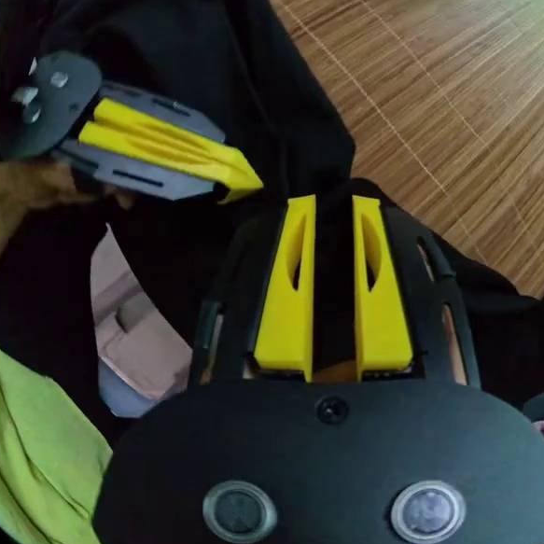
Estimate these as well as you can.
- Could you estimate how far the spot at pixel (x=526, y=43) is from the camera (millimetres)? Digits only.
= 128
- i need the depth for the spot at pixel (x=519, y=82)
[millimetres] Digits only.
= 152
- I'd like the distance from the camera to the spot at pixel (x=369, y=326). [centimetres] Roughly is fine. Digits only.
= 7
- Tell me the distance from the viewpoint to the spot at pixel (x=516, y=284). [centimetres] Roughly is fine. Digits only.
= 23
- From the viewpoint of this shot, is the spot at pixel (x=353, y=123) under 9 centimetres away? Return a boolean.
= False
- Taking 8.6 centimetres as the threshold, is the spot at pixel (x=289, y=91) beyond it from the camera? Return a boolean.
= True
